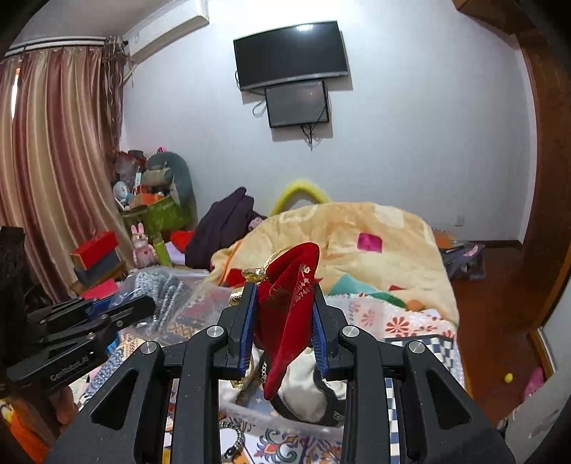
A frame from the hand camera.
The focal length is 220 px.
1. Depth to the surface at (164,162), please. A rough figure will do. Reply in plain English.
Depth: 1.6 m.
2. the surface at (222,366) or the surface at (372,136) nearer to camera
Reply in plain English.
The surface at (222,366) sits closer.
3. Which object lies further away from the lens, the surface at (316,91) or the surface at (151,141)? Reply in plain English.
Farther: the surface at (151,141)
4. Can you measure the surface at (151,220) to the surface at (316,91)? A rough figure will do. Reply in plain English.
1.4 m
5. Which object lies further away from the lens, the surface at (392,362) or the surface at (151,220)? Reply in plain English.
That would be the surface at (151,220).
